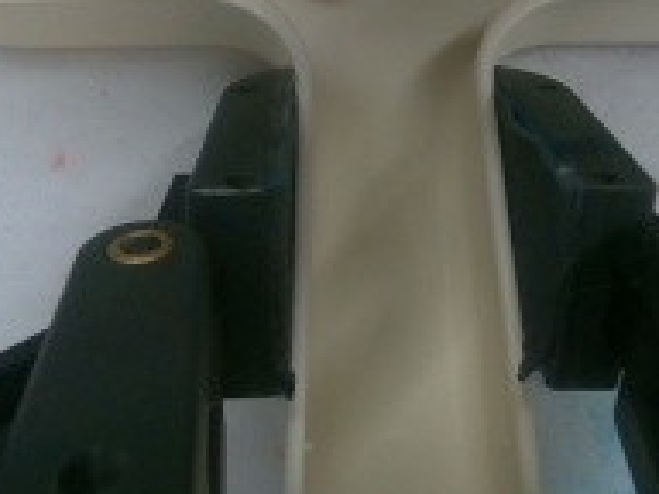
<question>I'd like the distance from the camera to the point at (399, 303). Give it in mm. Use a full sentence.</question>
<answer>The point at (399, 303) has a depth from the camera of 97 mm.</answer>
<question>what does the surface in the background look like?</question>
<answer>a plain whitish surface</answer>
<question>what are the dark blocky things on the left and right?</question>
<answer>they look like the fingers of a gripper.</answer>
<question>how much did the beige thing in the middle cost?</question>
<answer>i can't tell its price from a photo.</answer>
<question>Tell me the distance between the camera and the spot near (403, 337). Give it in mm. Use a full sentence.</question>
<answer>Looking through the camera, the spot near (403, 337) is about 96 mm away.</answer>
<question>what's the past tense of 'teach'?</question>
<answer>taught</answer>
